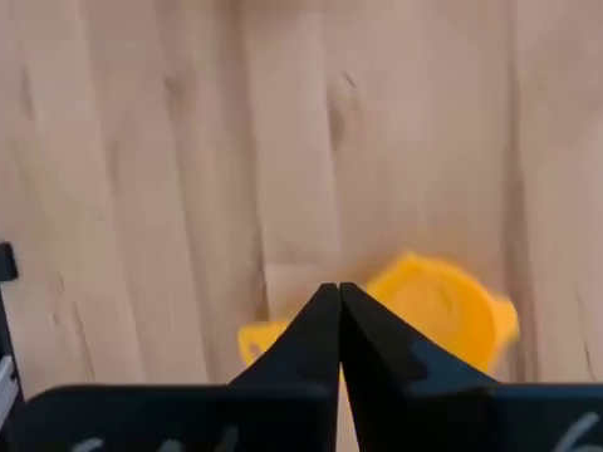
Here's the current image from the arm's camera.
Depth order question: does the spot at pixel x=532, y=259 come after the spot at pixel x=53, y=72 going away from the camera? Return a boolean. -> False
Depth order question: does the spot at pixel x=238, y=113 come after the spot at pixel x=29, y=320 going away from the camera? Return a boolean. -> False
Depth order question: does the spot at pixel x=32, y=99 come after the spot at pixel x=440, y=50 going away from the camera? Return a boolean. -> True
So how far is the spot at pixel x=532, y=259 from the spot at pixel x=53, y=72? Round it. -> Somewhere around 29 cm.
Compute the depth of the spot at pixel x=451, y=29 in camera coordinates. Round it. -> 20 cm from the camera.
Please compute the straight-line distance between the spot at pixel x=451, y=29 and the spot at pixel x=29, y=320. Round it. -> 32 cm or so.
